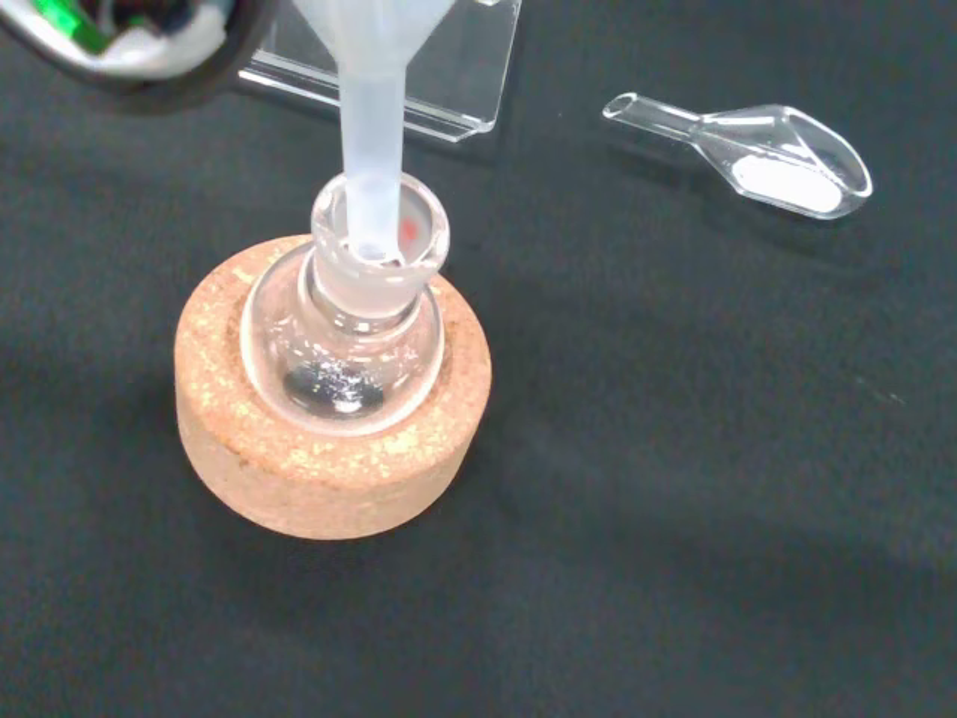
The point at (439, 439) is 3.1 cm above the table.
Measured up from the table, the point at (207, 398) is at 3.1 cm.
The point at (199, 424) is 2.7 cm above the table.
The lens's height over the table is 21.5 cm.
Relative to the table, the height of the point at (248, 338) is 3.6 cm.
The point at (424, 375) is 3.7 cm above the table.
